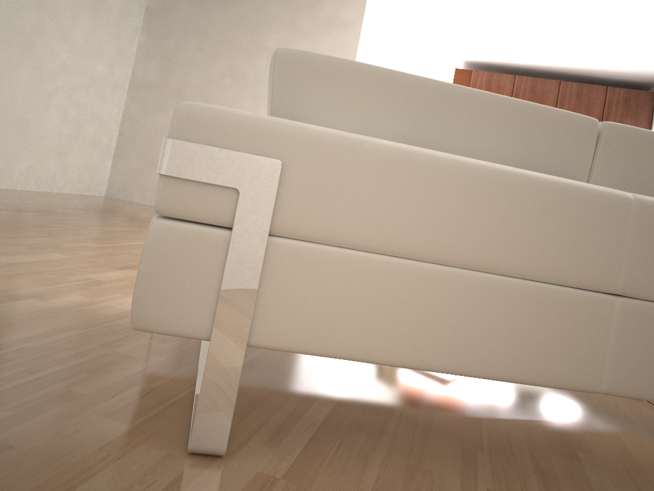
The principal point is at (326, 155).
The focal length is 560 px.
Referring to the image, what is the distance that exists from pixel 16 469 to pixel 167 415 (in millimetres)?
299

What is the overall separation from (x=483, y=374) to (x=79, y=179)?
5454 millimetres

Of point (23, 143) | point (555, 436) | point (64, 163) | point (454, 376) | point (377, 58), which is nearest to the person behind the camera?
point (555, 436)

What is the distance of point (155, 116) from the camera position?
19.9ft

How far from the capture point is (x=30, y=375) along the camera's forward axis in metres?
1.11

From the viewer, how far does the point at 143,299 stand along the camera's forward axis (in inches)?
35.8

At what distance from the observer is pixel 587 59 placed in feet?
23.6

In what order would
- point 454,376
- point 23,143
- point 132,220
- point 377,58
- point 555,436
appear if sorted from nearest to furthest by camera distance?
point 555,436 → point 454,376 → point 132,220 → point 23,143 → point 377,58

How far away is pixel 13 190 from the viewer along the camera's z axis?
4.82 m

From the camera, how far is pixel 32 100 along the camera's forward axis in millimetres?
4930

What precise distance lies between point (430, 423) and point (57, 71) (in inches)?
195

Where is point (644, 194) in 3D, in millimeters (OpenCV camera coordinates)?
(714, 87, 1258)

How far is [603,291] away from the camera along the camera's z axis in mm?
1072

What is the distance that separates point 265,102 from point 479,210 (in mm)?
4891

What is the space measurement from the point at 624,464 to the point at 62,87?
5273 mm

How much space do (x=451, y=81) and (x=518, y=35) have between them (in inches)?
86.5

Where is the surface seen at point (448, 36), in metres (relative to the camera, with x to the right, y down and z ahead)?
(1.59, -1.57, 7.33)

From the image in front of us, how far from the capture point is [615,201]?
42.4 inches

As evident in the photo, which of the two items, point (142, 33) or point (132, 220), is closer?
point (132, 220)

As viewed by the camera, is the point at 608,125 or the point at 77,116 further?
the point at 77,116

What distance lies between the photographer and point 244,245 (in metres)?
0.94

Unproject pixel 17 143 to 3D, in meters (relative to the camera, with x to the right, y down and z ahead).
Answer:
(-2.68, -0.11, 4.85)
